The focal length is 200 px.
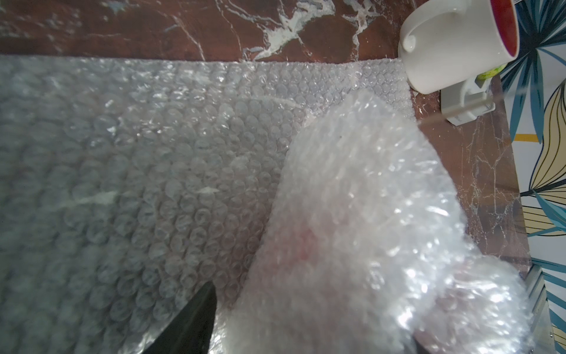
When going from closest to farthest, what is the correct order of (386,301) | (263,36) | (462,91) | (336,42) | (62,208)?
(386,301) < (62,208) < (263,36) < (336,42) < (462,91)

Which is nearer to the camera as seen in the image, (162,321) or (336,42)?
(162,321)

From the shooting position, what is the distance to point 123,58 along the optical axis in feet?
0.354

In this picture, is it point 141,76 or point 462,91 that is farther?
point 462,91

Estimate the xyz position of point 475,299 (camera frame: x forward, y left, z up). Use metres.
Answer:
(0.085, -0.083, -0.050)

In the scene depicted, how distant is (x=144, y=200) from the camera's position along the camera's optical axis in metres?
0.107

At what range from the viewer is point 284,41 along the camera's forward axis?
16.1 centimetres

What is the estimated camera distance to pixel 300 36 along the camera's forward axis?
0.170 m

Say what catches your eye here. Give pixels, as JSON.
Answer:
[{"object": "red mug", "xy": [321, 239]}]

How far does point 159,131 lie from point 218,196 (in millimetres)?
48

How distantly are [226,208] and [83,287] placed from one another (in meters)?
0.074

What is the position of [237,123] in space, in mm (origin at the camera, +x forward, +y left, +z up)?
(136, 31, 34)

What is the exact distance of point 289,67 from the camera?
0.530ft

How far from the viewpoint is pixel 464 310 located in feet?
0.278

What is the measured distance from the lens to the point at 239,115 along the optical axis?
13.8 centimetres

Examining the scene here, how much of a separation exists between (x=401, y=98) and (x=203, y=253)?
0.257 meters

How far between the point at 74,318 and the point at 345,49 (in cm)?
26.1

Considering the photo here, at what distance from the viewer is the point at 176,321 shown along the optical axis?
2.71 inches
